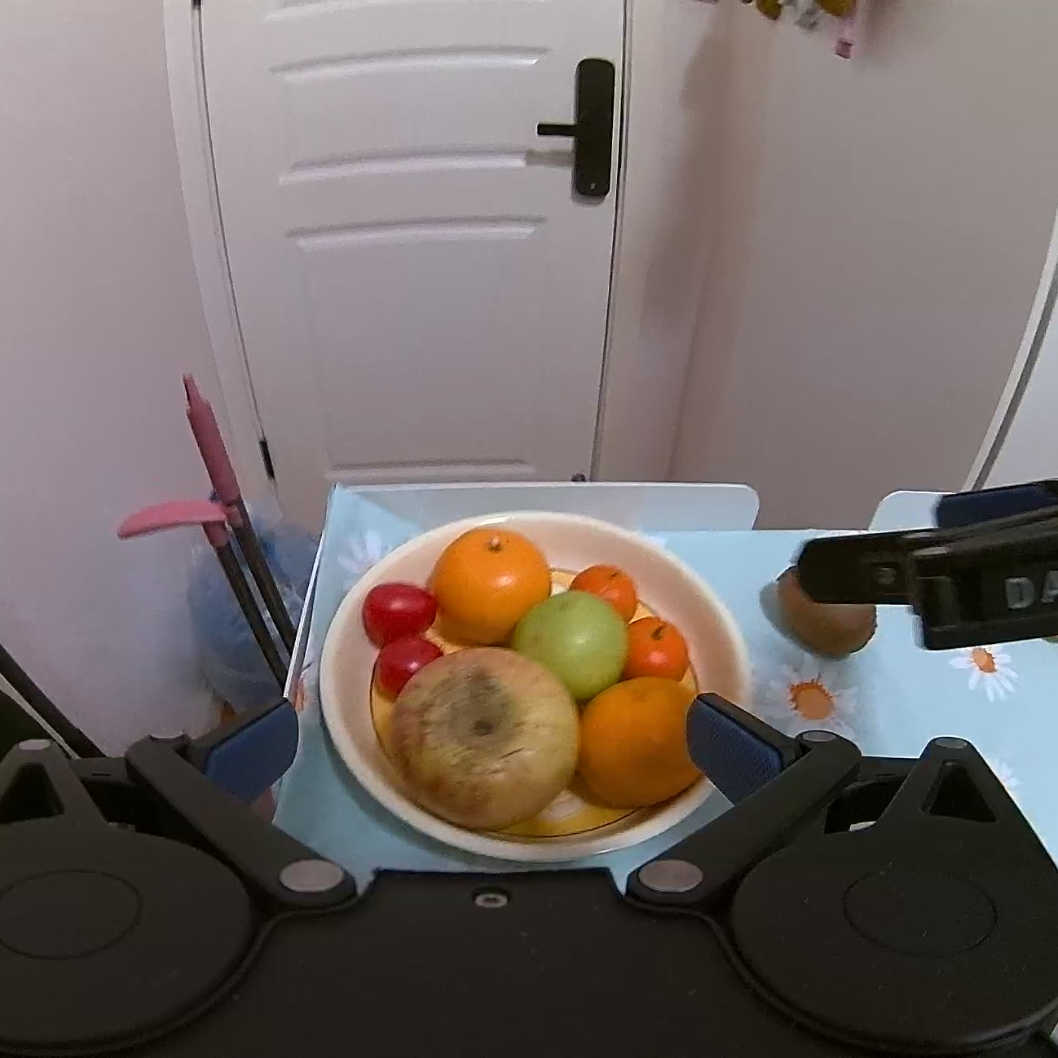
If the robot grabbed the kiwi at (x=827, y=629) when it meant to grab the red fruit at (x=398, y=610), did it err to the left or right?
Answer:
right
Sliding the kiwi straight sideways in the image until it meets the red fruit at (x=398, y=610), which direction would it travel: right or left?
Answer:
left
